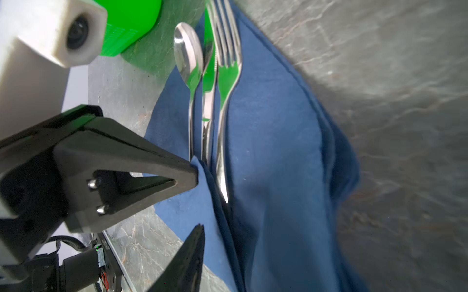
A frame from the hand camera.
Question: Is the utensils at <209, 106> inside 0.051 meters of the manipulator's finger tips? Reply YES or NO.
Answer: NO.

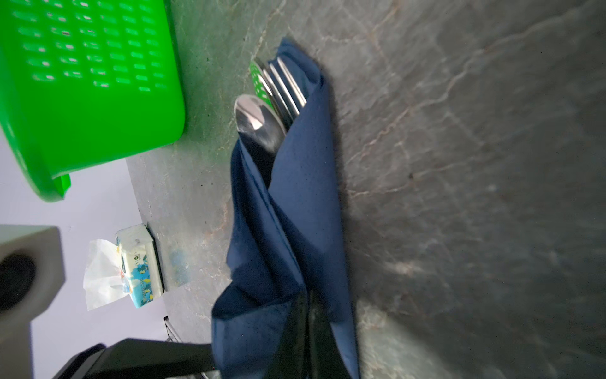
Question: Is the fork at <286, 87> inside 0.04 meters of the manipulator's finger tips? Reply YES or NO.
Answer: NO.

